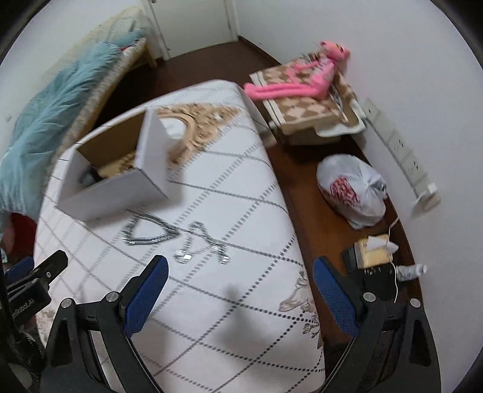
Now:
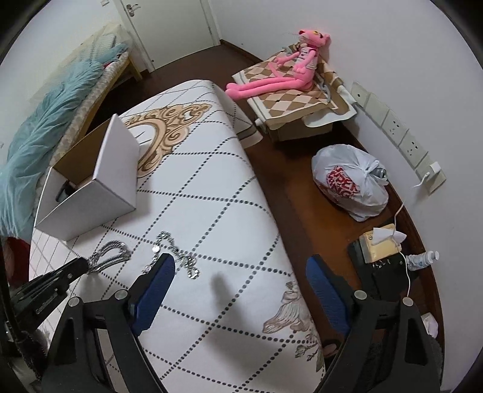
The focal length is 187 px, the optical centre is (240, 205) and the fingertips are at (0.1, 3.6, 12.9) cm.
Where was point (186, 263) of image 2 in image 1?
[217, 250]
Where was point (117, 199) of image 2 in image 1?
[153, 189]
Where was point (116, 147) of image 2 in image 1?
[155, 140]
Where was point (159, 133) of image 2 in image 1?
[189, 129]
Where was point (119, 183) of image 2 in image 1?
[156, 173]
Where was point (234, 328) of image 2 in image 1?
[255, 306]
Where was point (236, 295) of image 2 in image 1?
[259, 279]
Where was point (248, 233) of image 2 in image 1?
[272, 229]
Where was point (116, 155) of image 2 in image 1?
[154, 147]
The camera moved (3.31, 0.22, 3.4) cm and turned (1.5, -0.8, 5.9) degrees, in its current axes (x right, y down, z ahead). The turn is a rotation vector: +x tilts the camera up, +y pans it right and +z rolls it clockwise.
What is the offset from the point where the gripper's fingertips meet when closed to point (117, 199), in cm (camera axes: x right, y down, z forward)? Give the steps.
Same point in image 1: (153, 189)
Lens distortion: too large to triangulate
Estimated depth ≈ 17.3 cm
Right of the camera ≈ -13.5 cm
Down from the camera ≈ -0.6 cm
Offset = (right, down, depth) - fingertips = (-13.5, -0.6, 17.3) - (0.1, 3.6, 12.9) = (-13.6, -4.2, 4.4) cm
If I closed now, would that point be between the fingertips? no
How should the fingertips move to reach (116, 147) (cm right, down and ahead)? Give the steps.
Same point in image 1: (155, 140)
Lens distortion: too large to triangulate
Estimated depth ≈ 18.2 cm
Right of the camera ≈ -15.0 cm
Down from the camera ≈ -7.0 cm
Offset = (right, down, depth) - fingertips = (-15.0, -7.0, 18.2) - (0.1, 3.6, 12.9) = (-15.1, -10.6, 5.3) cm
If I closed now, would that point be between the fingertips? no
